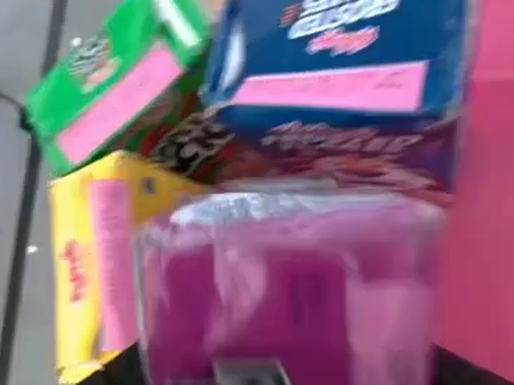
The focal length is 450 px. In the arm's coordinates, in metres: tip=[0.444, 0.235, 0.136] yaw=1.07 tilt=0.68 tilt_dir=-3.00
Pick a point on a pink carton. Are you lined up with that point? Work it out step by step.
Pink carton: at (287, 306)
Spot straight below the gripper: (269, 326)
Offset right in the picture ~ 0.019 m
Offset up in the picture ~ 0.003 m
Picture right, in the arm's axes = (cos(yaw), sin(yaw)) = (cos(1.07), sin(1.07)) = (0.480, 0.877)
Picture up, in the arm's axes = (-sin(yaw), cos(yaw)) = (-0.877, 0.480)
Move = offset right * picture right + offset up * picture up = 0.019 * (0.480, 0.877) + 0.003 * (-0.877, 0.480) = (0.006, 0.018) m
Target = tip + move = (0.444, 0.235) + (0.006, 0.018) = (0.450, 0.253) m
Distance to move = sqrt(0.006**2 + 0.018**2) = 0.019 m
Lined up (within 0.02 m)? 0.019 < 0.02, so yes
